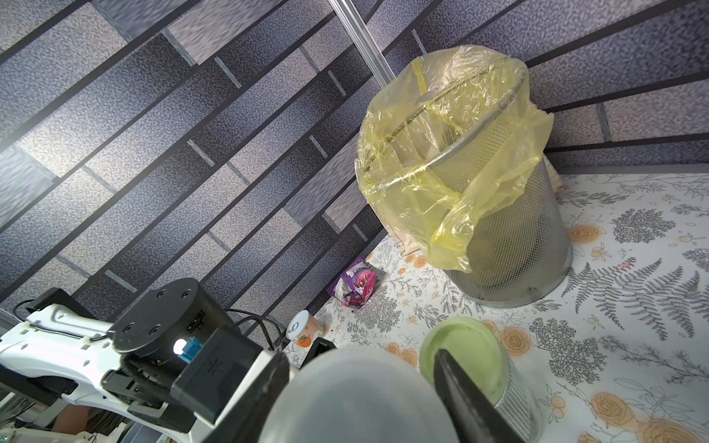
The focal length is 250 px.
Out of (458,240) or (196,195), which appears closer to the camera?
(458,240)

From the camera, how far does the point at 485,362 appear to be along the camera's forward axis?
0.739 feet

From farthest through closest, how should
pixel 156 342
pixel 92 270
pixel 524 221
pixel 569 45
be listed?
pixel 92 270 → pixel 569 45 → pixel 524 221 → pixel 156 342

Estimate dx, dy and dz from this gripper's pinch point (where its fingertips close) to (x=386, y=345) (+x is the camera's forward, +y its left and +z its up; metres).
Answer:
(0.392, -0.055, -0.173)

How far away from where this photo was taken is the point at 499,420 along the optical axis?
65mm

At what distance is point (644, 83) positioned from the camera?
0.360 m

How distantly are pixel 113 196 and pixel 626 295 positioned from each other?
2.968 ft

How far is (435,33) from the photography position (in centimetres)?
54.3

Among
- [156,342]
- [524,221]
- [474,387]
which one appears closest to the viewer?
[474,387]

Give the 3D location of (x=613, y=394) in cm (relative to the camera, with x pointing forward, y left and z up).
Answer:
(25.5, -26.4, -16.5)

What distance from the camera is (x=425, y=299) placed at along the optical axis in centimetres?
50.2

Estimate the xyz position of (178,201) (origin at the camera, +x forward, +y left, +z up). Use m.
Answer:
(0.587, 0.427, 0.048)

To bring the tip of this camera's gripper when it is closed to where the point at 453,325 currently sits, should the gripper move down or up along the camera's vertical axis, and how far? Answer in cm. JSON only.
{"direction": "down", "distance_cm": 5.0}

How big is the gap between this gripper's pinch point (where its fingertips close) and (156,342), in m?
0.148

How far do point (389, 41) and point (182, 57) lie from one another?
1.613 feet

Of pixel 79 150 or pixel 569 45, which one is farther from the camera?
pixel 79 150

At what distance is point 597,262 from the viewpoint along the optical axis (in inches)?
13.68

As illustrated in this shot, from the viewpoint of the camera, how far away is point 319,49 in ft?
2.151

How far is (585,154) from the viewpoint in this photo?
48.5cm

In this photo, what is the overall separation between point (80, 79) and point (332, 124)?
1.712 ft

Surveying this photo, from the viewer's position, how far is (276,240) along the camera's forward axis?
692 mm

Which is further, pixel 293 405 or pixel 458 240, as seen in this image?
pixel 458 240

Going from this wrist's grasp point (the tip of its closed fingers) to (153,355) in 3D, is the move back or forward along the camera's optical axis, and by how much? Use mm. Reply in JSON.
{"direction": "forward", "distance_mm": 70}

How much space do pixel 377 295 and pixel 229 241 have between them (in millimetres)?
402

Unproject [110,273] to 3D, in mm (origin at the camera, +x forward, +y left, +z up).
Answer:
(562, 563, -106)

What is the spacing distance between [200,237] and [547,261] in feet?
2.329

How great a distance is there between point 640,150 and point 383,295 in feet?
1.731
